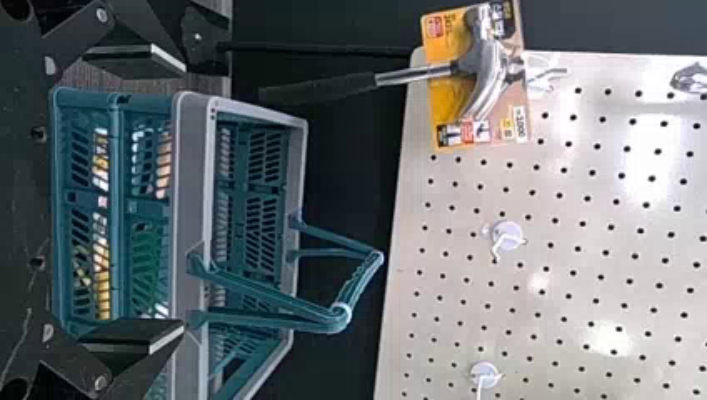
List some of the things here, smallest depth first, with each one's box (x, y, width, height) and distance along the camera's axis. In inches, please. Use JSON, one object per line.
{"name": "claw hammer", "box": [258, 5, 252, 115], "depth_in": 12.8}
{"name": "white pegboard", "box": [375, 53, 332, 347], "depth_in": 16.2}
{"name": "white pegboard hook", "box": [490, 222, 37, 40], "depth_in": 16.5}
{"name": "white pegboard hook", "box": [470, 362, 34, 38], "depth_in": 17.7}

